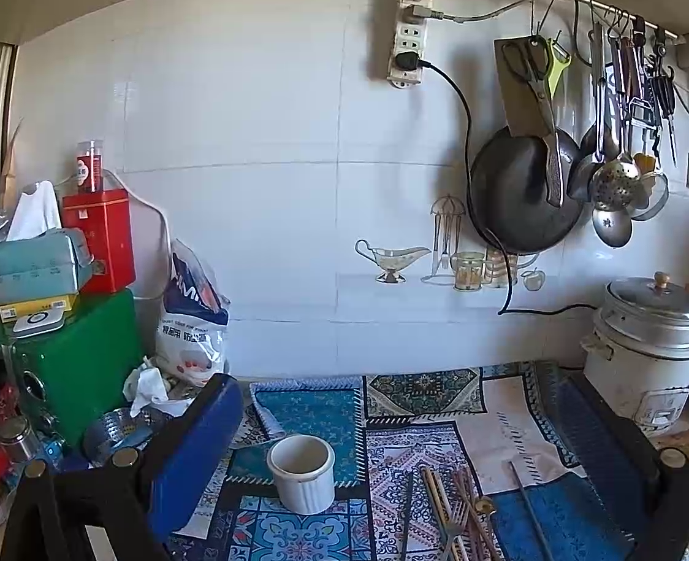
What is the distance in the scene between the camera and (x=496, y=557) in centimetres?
36.0

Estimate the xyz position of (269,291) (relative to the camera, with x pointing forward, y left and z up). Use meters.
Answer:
(0.709, 0.143, -0.022)

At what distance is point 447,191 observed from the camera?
63.8 centimetres

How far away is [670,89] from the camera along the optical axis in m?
0.46

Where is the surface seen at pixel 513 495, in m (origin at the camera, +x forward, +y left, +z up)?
(0.475, -0.250, -0.340)

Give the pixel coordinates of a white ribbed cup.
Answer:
(301,472)

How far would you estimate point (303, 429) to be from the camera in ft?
2.20

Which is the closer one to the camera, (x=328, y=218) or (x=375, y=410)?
(x=328, y=218)

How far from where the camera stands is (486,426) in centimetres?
65.2

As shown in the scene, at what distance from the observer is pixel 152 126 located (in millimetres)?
621

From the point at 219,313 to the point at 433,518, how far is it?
18.35 inches

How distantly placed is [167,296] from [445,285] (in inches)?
20.44

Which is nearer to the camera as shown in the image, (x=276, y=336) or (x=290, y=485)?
(x=290, y=485)

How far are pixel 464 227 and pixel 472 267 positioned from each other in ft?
0.26

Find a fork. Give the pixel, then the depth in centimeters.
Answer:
(448, 544), 40.2 centimeters

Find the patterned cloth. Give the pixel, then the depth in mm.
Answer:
(300, 550), 411 mm

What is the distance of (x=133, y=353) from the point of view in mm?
652

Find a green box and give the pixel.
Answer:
(73, 359)

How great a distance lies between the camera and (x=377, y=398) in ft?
2.44

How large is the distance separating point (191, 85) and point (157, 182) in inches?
7.68

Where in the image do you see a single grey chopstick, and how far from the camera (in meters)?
[532,517], 0.422 meters
